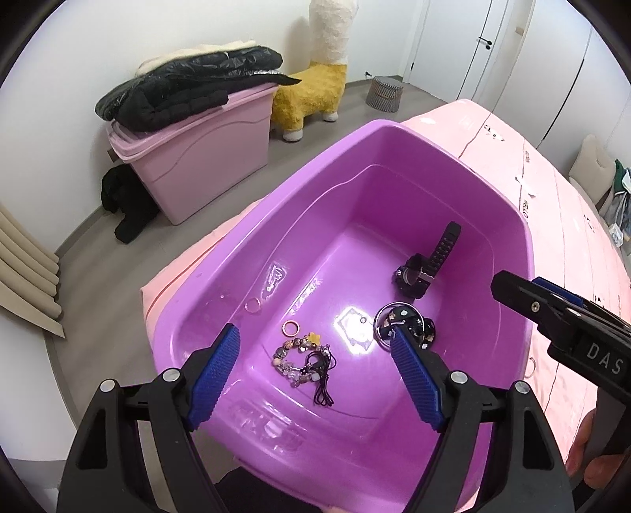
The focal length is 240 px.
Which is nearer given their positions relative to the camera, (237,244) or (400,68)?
(237,244)

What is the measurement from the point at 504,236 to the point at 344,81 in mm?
1462

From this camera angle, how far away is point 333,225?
12.56 inches

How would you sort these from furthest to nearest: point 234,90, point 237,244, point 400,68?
point 400,68
point 234,90
point 237,244

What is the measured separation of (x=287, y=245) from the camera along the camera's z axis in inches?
8.70

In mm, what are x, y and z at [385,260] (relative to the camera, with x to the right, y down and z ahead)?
(110, -6, 375)

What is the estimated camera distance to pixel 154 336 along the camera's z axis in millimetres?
112

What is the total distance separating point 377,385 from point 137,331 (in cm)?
88.0

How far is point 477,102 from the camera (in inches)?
68.21

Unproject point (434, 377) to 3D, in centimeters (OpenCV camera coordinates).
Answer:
(4.3, 4.1, 7.3)

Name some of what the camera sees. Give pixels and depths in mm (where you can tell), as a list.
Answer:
- checked basket (385, 93): 1461 mm
- beaded bracelet (292, 363)
- black cord (322, 379)
- black watch (422, 268): 307 mm
- yellow plush alpaca (316, 91): 1099 mm
- pink storage box (197, 166): 800 mm

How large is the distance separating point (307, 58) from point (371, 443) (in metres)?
1.927

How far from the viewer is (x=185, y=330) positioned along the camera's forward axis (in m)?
0.125

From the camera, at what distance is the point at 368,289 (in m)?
0.349

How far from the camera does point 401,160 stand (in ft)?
0.942

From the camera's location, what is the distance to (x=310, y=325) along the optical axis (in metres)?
0.313

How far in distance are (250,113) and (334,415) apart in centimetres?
99.6

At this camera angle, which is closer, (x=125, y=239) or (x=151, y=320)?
(x=151, y=320)
